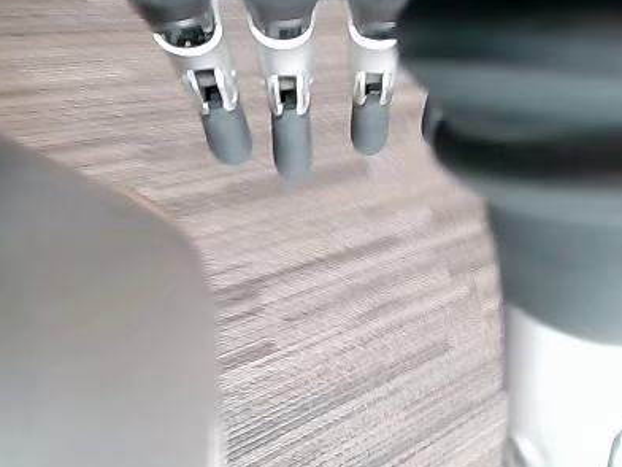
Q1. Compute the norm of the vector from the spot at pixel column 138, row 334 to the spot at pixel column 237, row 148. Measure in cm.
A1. ~8.6 cm

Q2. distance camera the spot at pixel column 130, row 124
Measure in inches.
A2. ~21.2 in

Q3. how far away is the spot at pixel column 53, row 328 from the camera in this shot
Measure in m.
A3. ~0.086 m

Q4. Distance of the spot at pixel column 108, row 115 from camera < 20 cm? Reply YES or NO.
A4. NO

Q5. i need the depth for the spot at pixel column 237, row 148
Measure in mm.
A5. ~167 mm

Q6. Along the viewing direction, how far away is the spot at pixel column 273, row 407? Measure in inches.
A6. ~23.2 in

